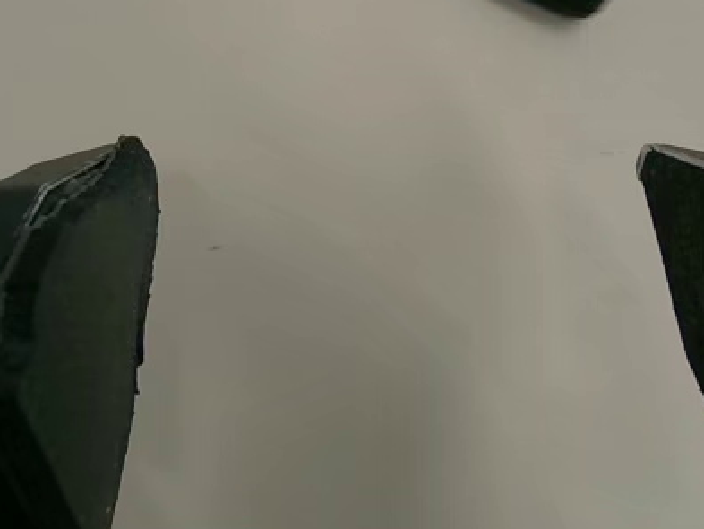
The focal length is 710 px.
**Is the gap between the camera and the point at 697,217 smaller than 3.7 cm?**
No

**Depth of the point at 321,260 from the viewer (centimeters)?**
10.9 cm

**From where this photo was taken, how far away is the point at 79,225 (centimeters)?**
6.7 cm

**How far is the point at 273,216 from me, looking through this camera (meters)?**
0.109 m

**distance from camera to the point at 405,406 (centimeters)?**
10.0 cm

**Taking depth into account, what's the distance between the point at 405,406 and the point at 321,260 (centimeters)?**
2.5 cm

